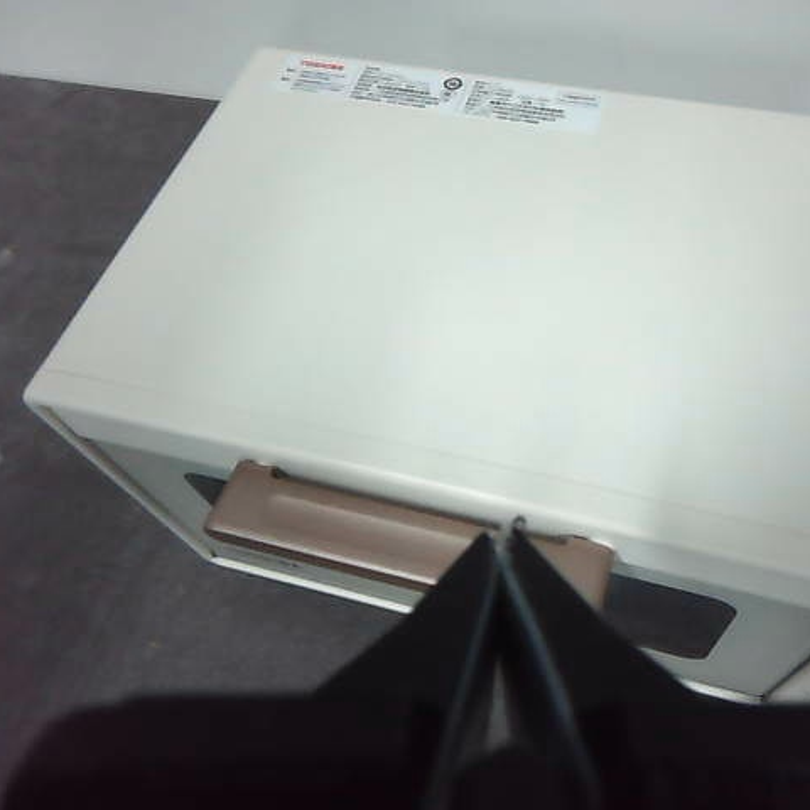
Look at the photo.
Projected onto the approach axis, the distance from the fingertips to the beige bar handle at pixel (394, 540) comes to 10 centimetres.
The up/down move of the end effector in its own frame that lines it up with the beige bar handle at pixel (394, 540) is 6 centimetres down.
